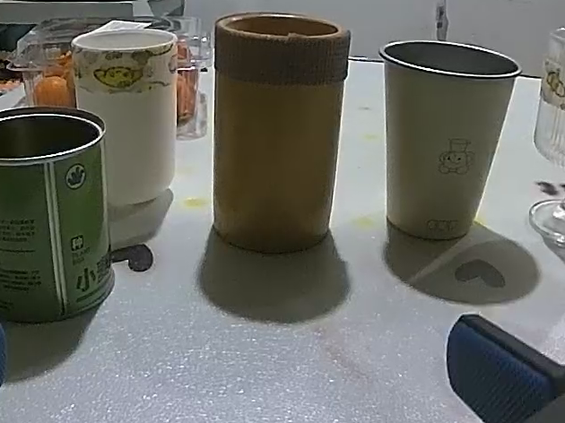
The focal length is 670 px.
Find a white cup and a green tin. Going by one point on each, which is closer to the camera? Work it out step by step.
White cup: at (449, 94), depth ≈ 33.5 cm
Green tin: at (30, 167), depth ≈ 27.3 cm
Compare the depths: 27.3 < 33.5
Closer: green tin
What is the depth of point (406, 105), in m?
0.35
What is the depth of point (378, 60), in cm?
137.5
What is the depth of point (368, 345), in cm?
28.9
